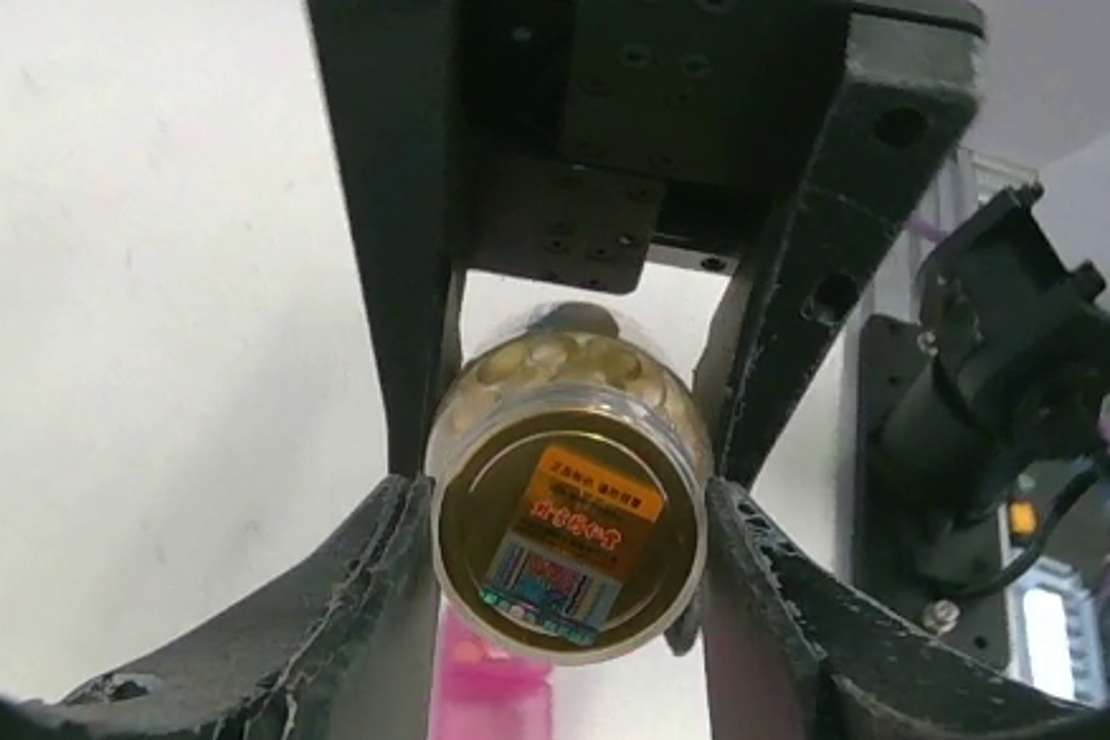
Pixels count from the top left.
<question>I'm curious how wide the vial is.</question>
<answer>3.8cm</answer>
